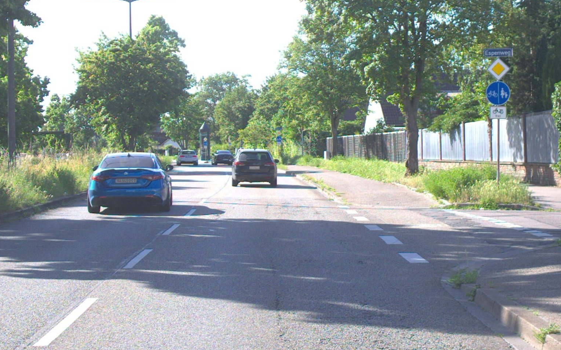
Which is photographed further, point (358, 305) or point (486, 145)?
point (486, 145)

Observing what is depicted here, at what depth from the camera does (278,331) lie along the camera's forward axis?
10.8m

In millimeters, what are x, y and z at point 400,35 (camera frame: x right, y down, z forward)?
(3869, -4473, 40367)

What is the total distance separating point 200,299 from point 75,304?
1.27m

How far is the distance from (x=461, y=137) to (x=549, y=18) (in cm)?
1367

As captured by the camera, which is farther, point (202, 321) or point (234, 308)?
point (234, 308)

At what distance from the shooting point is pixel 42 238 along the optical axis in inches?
853

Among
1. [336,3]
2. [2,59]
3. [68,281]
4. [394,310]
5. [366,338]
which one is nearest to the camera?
[366,338]

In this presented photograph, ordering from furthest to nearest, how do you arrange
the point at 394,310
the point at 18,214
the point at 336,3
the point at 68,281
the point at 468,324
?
the point at 336,3 > the point at 18,214 > the point at 68,281 > the point at 394,310 > the point at 468,324

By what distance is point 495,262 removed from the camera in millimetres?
16887

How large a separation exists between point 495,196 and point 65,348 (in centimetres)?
2148

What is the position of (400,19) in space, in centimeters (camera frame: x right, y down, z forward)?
(381, -489, 3968)

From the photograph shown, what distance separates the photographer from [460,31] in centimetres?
4338

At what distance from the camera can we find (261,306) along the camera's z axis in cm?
1230

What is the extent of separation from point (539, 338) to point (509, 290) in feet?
9.65

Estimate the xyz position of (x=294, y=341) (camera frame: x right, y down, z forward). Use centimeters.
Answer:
(11, 134, 1015)

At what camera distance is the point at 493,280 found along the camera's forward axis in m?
14.5

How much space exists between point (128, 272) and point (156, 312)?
12.6 ft

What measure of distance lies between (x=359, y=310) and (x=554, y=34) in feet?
112

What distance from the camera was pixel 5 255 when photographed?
726 inches

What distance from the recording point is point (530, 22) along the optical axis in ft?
142

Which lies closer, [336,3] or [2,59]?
[2,59]

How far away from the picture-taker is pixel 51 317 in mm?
11656
